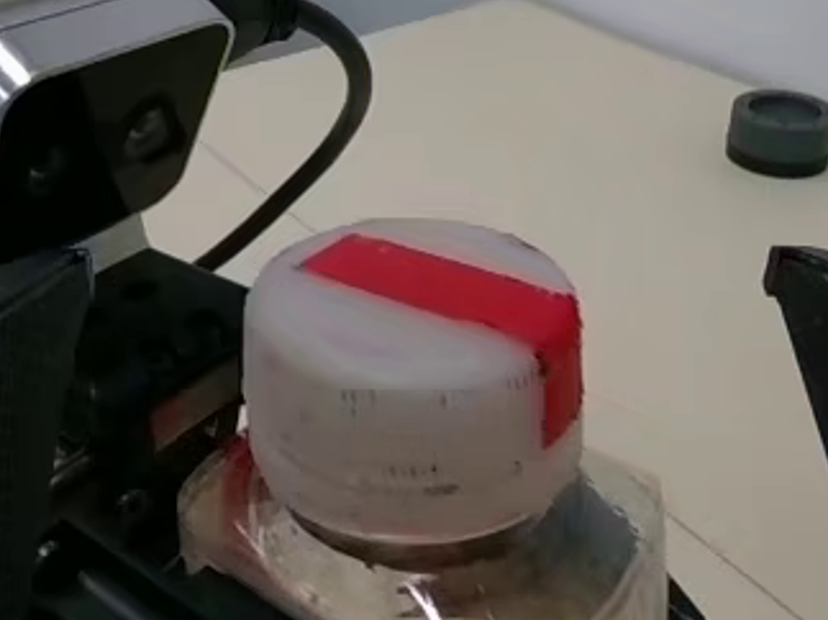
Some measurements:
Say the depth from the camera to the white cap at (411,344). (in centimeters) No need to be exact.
10 cm
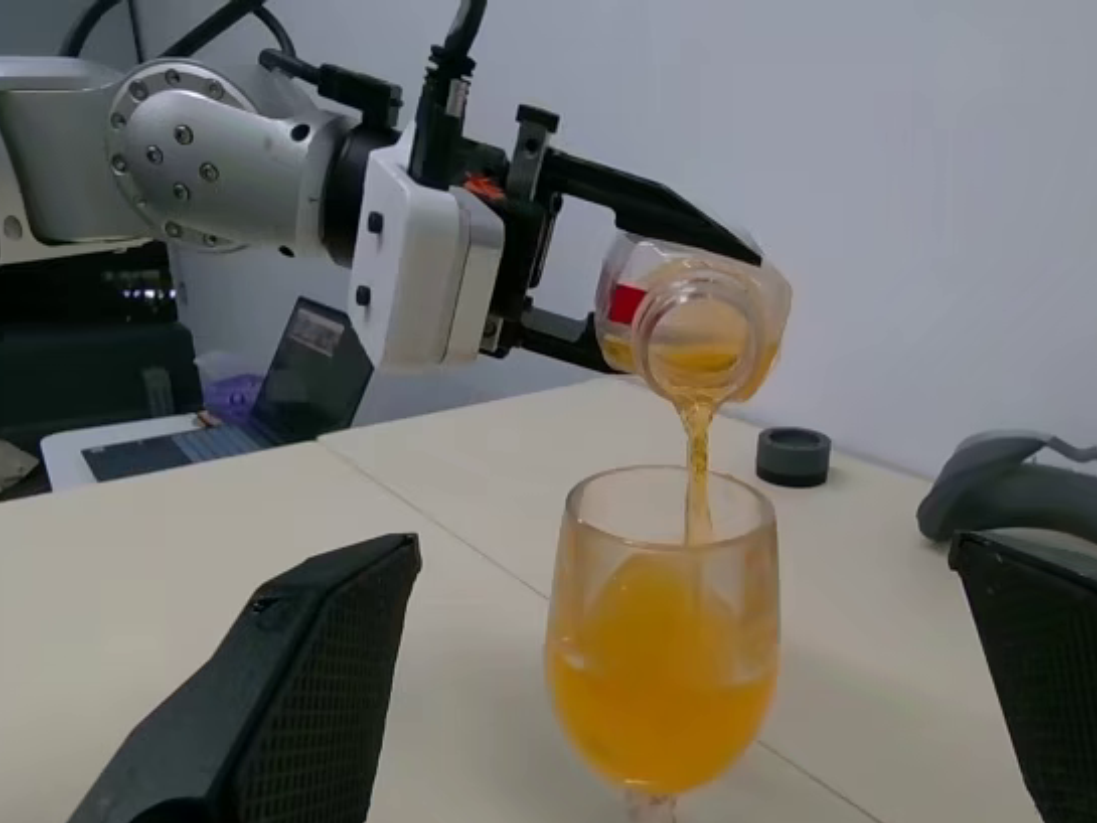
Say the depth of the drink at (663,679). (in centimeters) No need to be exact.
22 cm
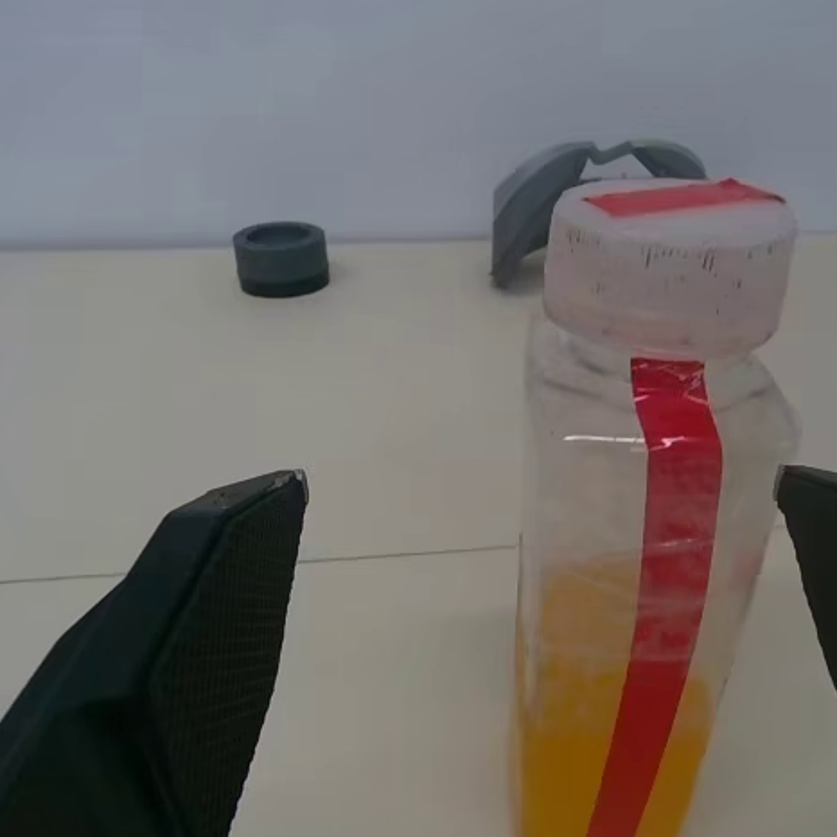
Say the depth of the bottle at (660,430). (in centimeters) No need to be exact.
11 cm
